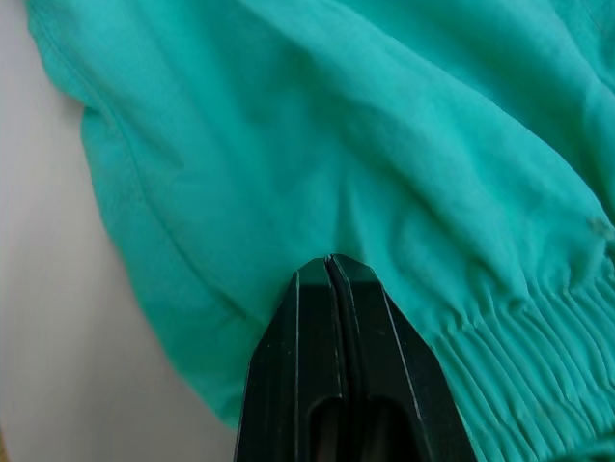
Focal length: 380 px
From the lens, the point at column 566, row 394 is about 0.09 m away.
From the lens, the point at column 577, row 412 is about 0.09 m away.
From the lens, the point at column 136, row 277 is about 0.09 m away.
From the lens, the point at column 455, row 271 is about 0.10 m away.
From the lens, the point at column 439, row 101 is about 0.10 m away.
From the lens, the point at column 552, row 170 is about 0.10 m away.
